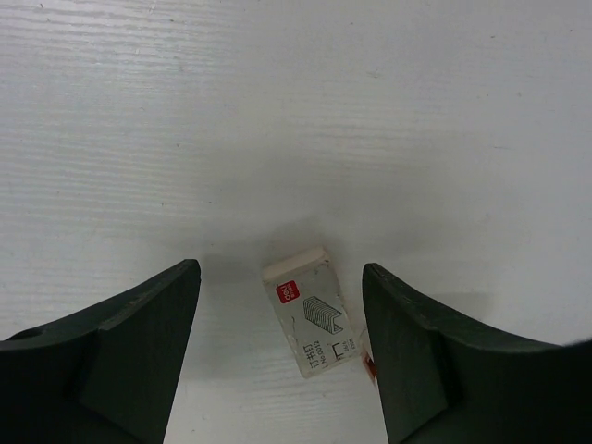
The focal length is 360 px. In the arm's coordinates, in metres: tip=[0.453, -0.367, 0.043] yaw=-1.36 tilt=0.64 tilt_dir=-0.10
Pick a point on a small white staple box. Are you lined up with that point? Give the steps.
Small white staple box: at (310, 313)
Spot straight below the gripper: (277, 265)
Error right in the image: about 0.013 m
Error up in the image: about -0.021 m
Image right, in the arm's axes = (cos(yaw), sin(yaw)) = (cos(-1.36), sin(-1.36)) = (0.209, -0.978)
Image up, in the arm's axes = (-sin(yaw), cos(yaw)) = (0.978, 0.209)
Move = error right * image right + error up * image up = 0.013 * (0.209, -0.978) + (-0.021) * (0.978, 0.209) = (-0.018, -0.017) m
New position = tip + move = (0.453, -0.367) + (-0.018, -0.017) = (0.435, -0.384) m
Distance to move = sqrt((-0.018)^2 + (-0.017)^2) = 0.025 m
Lined up (within 0.02 m)? 0.025 >= 0.02, so no
